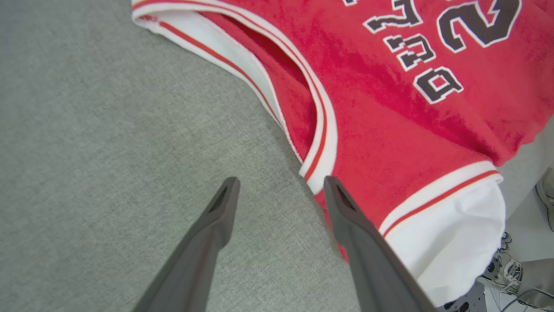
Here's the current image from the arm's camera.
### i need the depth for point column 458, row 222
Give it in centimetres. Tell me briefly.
Point column 458, row 222 has a depth from the camera of 13.9 centimetres.

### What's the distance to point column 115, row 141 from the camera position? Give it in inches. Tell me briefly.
The range from the camera to point column 115, row 141 is 4.8 inches.

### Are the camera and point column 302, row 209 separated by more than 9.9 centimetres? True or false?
true

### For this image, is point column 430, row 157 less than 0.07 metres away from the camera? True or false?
false

